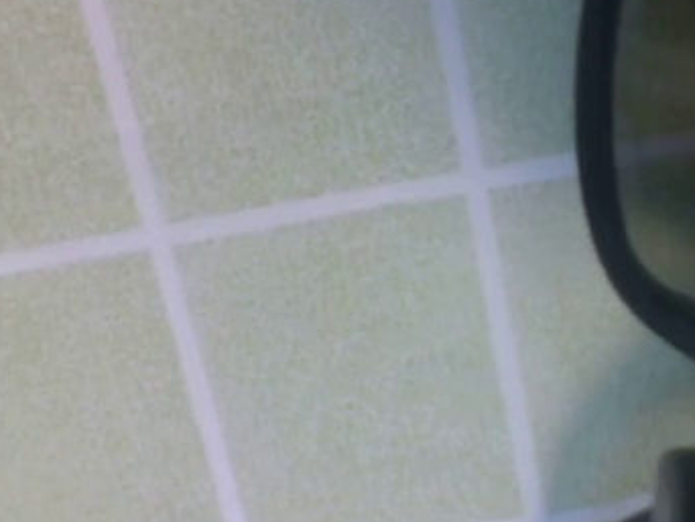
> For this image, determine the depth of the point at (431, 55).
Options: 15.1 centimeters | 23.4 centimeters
15.1 centimeters
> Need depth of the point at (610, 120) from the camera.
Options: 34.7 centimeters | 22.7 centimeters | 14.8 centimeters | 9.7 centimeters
14.8 centimeters
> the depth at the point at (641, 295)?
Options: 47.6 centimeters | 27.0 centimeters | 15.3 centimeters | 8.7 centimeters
15.3 centimeters
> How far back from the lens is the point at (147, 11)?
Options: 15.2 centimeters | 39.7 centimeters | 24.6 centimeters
15.2 centimeters
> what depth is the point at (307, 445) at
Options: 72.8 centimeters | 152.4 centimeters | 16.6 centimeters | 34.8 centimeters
16.6 centimeters
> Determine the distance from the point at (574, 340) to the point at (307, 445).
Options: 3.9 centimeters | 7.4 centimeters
3.9 centimeters
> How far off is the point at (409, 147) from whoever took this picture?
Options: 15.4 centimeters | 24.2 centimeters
15.4 centimeters
